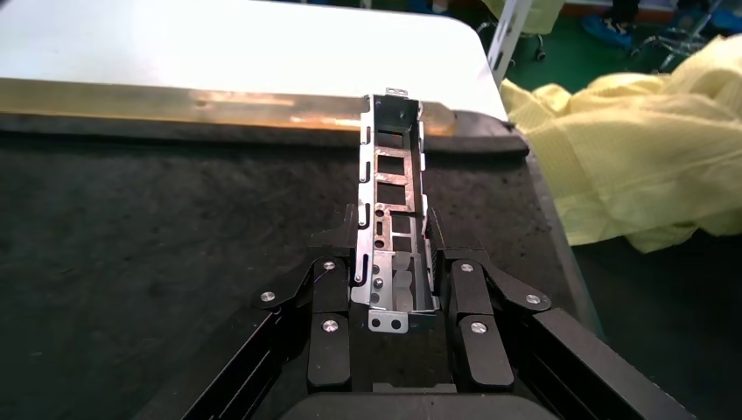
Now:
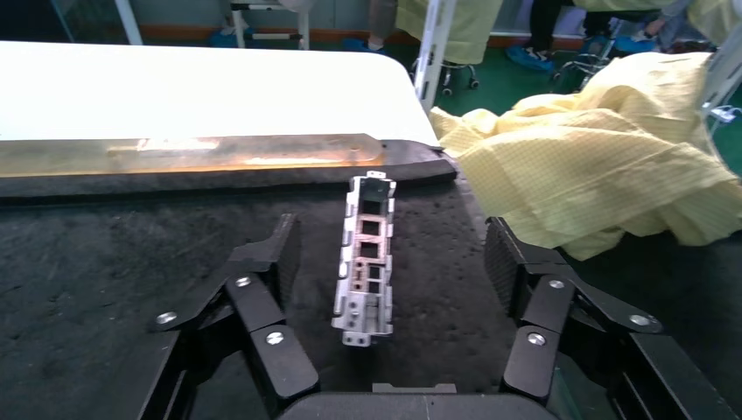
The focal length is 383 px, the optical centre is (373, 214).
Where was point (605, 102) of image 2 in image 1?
[699, 88]
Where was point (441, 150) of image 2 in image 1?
[513, 125]
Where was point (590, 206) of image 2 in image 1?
[665, 197]
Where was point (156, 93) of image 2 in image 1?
[236, 46]
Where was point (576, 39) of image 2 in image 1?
[665, 12]
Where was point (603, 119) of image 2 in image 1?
[694, 106]
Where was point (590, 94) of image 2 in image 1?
[681, 76]
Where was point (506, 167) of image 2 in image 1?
[577, 149]
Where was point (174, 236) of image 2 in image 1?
[256, 186]
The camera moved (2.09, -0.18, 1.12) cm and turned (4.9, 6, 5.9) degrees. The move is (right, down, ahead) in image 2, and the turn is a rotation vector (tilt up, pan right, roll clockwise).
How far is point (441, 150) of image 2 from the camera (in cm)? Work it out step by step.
In image 1: (513, 125)
Lens distortion: small
Without the rotation = (513, 125) rotated by (-4.9, -6, -5.9) degrees = (459, 150)
Disparity in x = 459 − 441 = 18 px
Pixels from centre = 459 − 373 = 86 px
Depth = (focal length × move right − pixels from centre × move ahead) / disparity = (383 × 2.09 − 86 × 1.12) / 18 = (800.47 − 96.32) / 18 = 704.15 / 18 = 39.1 cm
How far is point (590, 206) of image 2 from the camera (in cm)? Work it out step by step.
In image 1: (665, 197)
Lens distortion: small
Without the rotation = (665, 197) rotated by (-4.9, -6, -5.9) degrees = (604, 204)
Disparity in x = 604 − 590 = 14 px
Pixels from centre = 604 − 373 = 231 px
Depth = (focal length × move right − pixels from centre × move ahead) / disparity = (383 × 2.09 − 231 × 1.12) / 14 = (800.47 − 258.72) / 14 = 541.75 / 14 = 38.7 cm
